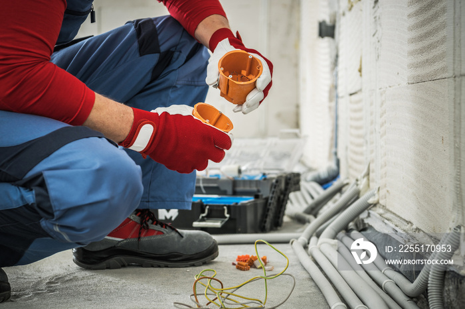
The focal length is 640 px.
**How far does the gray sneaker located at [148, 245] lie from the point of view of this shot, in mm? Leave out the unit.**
1216

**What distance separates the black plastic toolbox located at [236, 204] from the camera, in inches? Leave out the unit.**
58.8

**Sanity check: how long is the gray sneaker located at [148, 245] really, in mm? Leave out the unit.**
275

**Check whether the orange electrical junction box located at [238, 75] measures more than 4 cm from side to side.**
Yes.

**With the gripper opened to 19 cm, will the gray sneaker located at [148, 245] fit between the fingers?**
Yes.

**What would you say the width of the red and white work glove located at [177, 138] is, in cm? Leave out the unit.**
10.4

